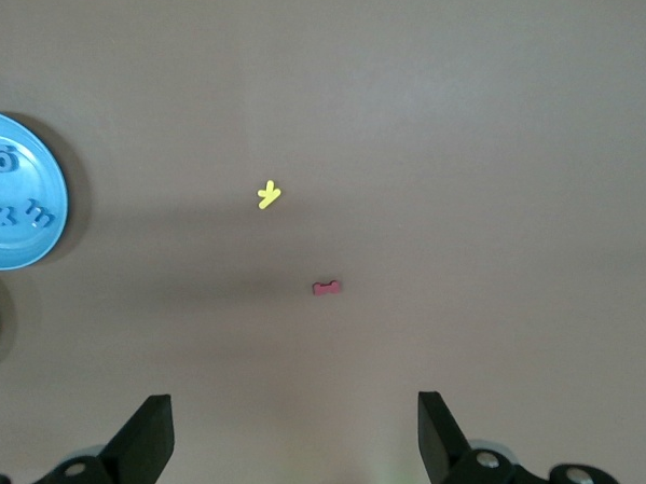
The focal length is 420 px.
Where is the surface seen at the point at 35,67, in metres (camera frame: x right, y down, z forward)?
(-0.345, -0.209, 0.499)

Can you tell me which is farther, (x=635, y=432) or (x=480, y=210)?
(x=635, y=432)

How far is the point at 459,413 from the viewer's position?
0.602 m

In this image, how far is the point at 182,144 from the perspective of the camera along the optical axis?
1.698 feet

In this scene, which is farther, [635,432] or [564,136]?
[635,432]

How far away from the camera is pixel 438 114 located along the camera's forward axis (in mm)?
505

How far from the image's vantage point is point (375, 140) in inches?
20.20

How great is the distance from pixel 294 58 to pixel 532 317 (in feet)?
1.498

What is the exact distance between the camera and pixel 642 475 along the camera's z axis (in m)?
0.623

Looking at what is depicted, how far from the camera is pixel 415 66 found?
0.492m

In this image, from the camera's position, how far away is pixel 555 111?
502 millimetres

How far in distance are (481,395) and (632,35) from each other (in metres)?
0.490

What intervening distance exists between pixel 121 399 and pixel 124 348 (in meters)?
0.084

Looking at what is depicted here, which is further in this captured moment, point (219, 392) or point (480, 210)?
point (219, 392)

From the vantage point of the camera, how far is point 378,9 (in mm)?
479

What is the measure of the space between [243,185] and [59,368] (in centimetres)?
38.3

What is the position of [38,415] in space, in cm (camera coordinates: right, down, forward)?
(-42.6, 26.0, 61.4)
